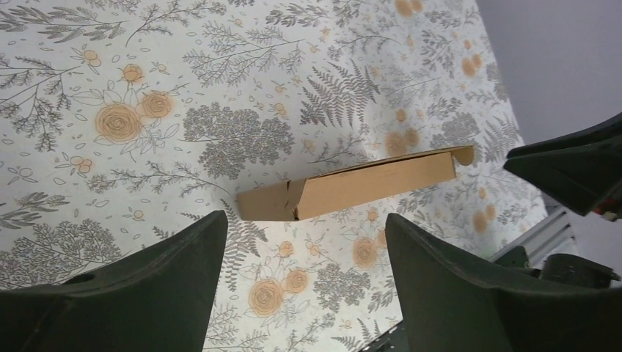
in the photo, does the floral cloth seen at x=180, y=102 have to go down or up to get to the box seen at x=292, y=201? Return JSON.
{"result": "down"}

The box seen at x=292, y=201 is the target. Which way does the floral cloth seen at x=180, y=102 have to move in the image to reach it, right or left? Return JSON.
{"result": "right"}

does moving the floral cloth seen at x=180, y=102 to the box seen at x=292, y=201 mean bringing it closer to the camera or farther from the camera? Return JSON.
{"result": "closer"}

